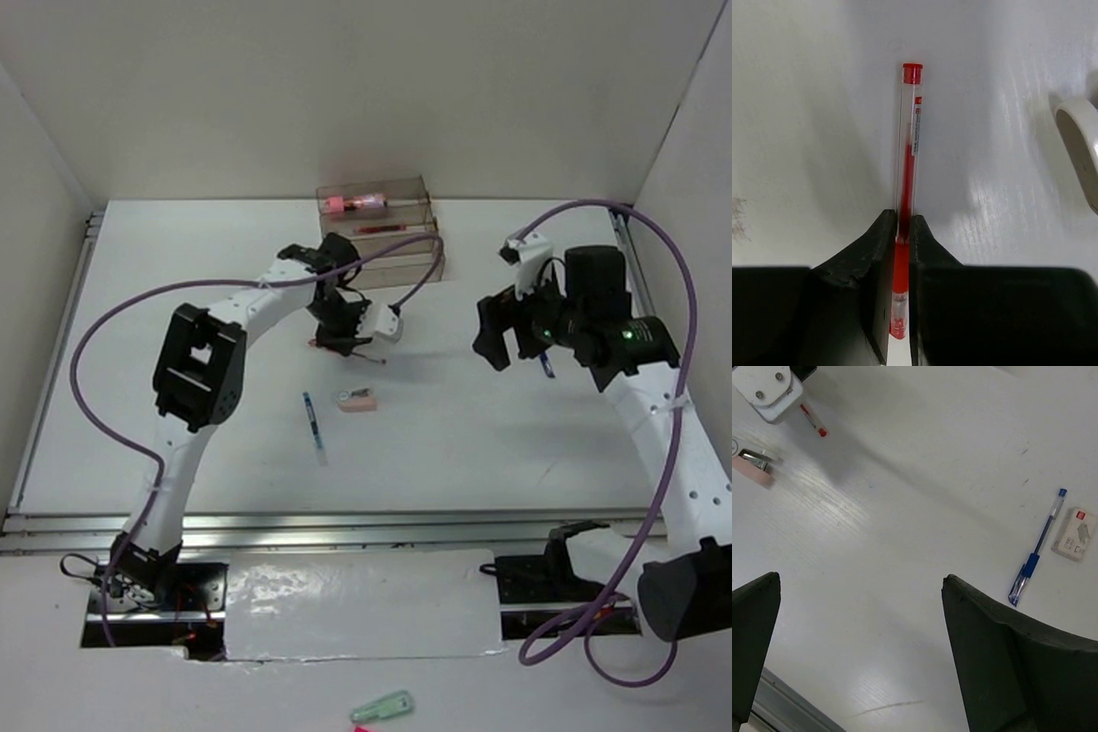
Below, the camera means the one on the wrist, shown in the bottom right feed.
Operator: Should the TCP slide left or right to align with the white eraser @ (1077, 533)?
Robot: right
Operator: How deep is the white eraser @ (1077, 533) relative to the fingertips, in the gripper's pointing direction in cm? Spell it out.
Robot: fifteen centimetres
